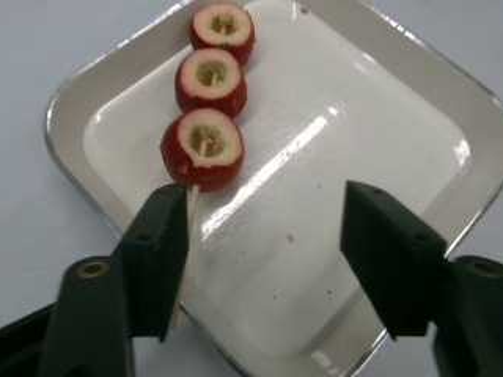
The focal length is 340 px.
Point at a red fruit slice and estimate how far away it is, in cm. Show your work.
Location: (203, 128)
Opposite edges: (166, 133), (241, 164)
Apparent size = sqrt((241 - 166)^2 + (164 - 133)^2) = 81 px
Physical size: about 3.0 cm
Distance = focal length * physical size / apparent size = 340 * 3.0 / 81 = 12.6 cm
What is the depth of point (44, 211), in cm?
13.8
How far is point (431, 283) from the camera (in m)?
0.067
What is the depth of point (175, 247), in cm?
8.3
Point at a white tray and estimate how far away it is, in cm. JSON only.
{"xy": [365, 113], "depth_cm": 15.6}
